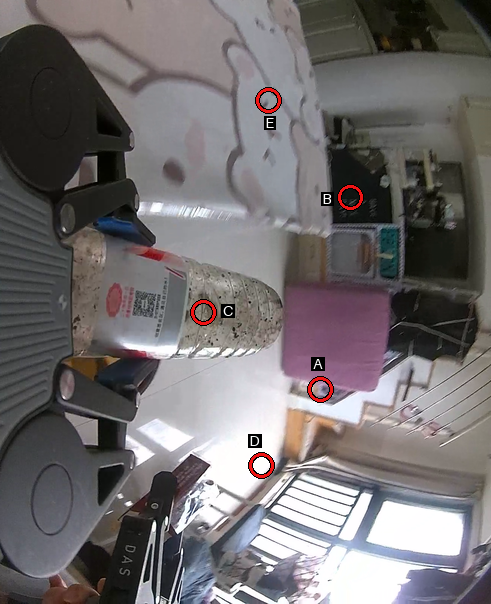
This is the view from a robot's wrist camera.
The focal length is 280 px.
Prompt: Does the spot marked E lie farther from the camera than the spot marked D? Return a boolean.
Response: False

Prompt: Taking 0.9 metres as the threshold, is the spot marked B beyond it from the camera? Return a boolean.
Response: True

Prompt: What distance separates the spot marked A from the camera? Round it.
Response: 2.1 metres

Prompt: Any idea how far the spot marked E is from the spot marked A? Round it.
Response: 2.2 metres

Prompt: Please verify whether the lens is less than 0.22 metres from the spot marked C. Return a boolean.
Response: True

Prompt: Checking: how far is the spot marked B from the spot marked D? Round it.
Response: 2.3 metres

